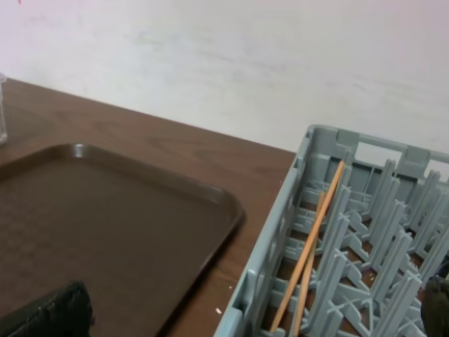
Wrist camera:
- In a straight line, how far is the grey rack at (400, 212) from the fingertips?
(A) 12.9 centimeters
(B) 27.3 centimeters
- B
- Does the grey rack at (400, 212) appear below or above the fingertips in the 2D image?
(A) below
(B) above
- B
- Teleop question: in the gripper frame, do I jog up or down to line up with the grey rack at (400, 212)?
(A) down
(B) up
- A
